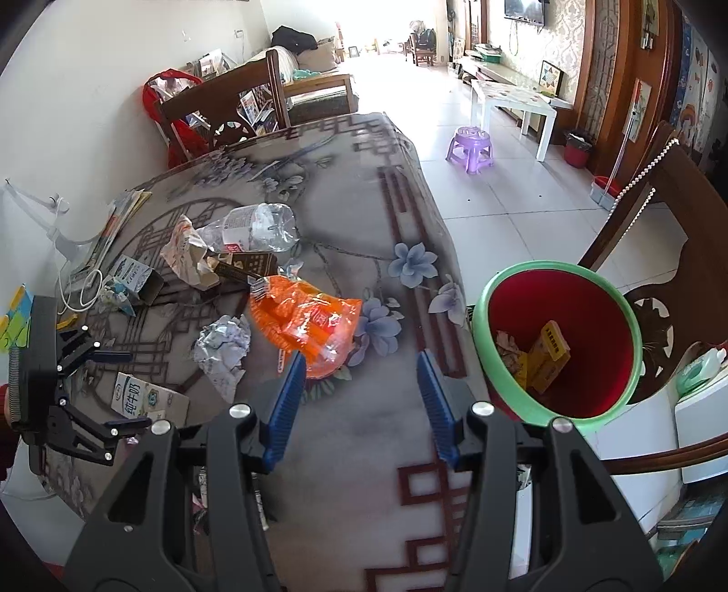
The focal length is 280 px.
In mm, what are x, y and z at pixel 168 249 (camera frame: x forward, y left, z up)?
(372, 312, 59)

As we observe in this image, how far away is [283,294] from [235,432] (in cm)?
19.3

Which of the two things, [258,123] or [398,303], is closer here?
[398,303]

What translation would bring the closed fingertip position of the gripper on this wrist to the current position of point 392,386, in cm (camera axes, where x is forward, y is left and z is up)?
(11.5, -2.7, -5.6)

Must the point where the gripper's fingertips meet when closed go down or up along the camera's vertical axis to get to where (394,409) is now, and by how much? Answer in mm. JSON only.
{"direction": "down", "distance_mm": 74}

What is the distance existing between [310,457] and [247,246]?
0.254m

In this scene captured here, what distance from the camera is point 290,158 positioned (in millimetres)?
509

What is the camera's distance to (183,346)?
0.297 m

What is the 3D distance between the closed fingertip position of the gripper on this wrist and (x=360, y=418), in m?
0.131

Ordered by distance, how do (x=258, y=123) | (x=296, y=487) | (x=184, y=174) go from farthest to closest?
(x=258, y=123), (x=184, y=174), (x=296, y=487)

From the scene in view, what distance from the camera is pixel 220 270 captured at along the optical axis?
0.318 m

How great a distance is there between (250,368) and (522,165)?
6.764ft

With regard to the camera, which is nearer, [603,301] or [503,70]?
[603,301]

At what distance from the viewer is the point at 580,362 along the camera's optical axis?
1.130 feet

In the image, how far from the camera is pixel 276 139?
1.910ft

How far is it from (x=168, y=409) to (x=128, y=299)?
236mm

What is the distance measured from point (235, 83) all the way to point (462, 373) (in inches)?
35.09

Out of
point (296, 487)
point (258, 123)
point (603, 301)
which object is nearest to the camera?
point (296, 487)

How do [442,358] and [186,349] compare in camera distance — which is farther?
[186,349]

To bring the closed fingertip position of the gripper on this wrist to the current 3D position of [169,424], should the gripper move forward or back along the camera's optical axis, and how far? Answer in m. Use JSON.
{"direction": "back", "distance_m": 0.067}

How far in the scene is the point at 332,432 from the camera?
0.744 ft

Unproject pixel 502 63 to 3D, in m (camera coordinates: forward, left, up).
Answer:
(2.232, -1.678, 2.645)

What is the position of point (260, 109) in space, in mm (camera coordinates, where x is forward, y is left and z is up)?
(1424, 640, 1105)

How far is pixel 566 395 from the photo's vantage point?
362 millimetres

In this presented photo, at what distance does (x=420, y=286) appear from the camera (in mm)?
300

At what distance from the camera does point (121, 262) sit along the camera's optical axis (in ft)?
1.193

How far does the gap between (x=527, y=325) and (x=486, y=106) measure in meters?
1.715
